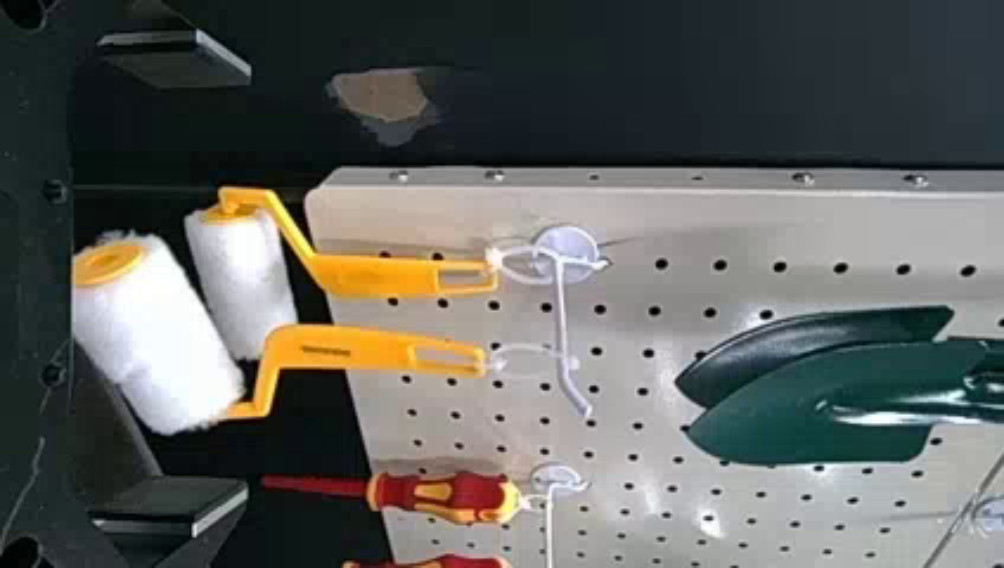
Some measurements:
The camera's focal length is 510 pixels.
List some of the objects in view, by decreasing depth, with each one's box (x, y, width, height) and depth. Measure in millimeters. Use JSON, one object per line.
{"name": "white pegboard hook", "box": [523, 464, 67, 104], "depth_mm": 353}
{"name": "red yellow screwdriver", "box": [263, 471, 260, 54], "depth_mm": 328}
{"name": "white pegboard hook", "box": [485, 225, 126, 192], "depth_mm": 262}
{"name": "white metal pegboard", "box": [308, 168, 696, 400], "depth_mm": 259}
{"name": "green garden trowel", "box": [675, 305, 277, 102], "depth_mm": 191}
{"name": "green garden trowel", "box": [689, 338, 315, 126], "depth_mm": 176}

